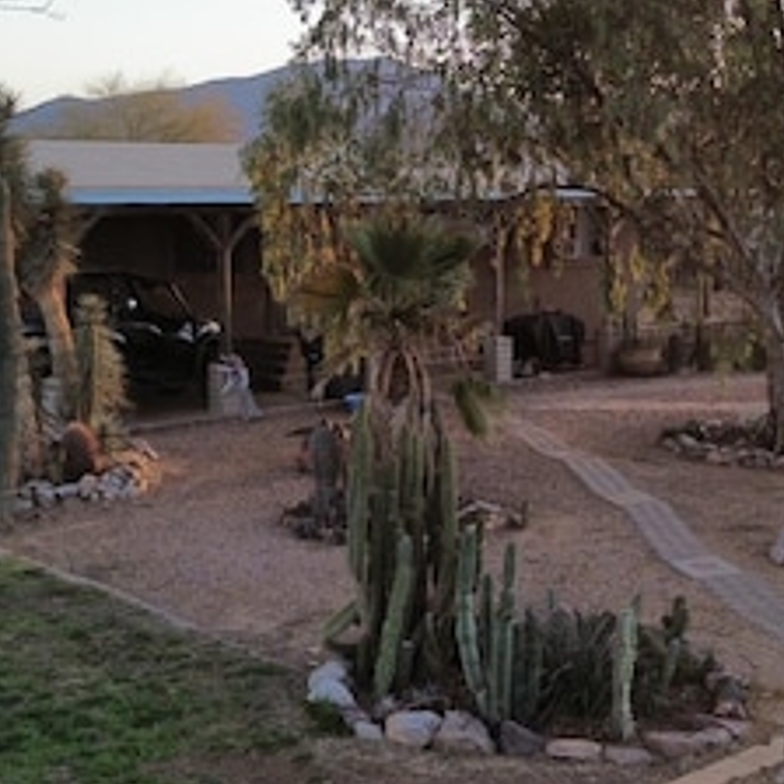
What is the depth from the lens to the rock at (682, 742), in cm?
610.9
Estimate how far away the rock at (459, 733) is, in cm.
614.8
